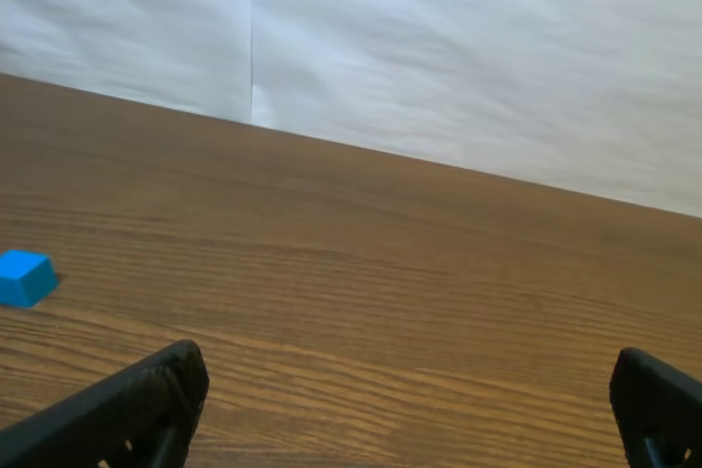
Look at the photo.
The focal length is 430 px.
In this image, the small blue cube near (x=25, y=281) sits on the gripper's left.
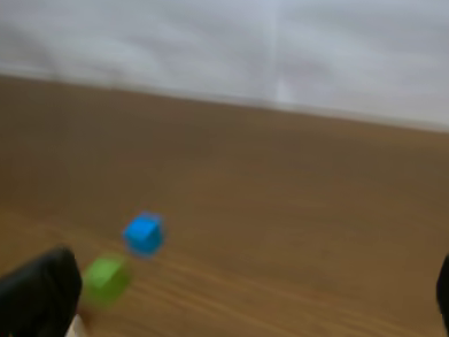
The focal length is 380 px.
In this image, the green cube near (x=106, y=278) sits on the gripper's left.
